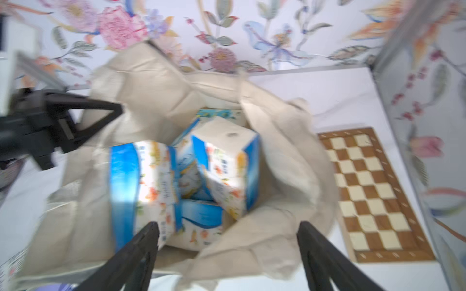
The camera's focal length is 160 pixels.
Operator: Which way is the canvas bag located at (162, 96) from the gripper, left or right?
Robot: Left.
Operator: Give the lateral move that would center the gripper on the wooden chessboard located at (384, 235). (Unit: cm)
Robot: Right: 28.3 centimetres.
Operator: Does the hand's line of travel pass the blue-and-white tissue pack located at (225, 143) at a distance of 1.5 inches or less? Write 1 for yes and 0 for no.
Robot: 1
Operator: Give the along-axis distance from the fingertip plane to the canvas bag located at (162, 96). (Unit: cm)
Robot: Roughly 22.8 centimetres.
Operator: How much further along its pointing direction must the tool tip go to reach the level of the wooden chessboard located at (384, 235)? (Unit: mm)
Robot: Roughly 131 millimetres.
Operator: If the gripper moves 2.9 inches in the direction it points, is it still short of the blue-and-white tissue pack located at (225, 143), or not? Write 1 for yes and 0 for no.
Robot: 1
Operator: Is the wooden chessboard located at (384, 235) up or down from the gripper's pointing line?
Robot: Down.
